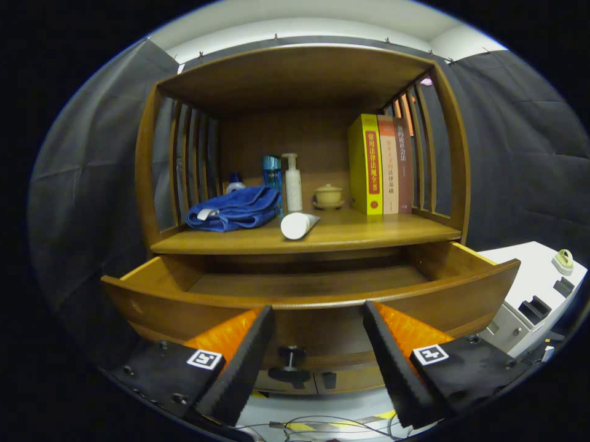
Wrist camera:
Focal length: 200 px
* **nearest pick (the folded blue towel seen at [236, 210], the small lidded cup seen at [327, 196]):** folded blue towel
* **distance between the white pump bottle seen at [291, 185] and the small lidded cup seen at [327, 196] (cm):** 10.9
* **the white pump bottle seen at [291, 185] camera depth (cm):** 55.6
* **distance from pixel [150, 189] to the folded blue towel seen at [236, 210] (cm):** 18.7
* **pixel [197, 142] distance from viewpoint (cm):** 46.9
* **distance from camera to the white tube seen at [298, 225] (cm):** 27.5
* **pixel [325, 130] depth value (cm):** 54.8
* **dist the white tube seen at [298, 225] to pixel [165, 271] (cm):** 27.3
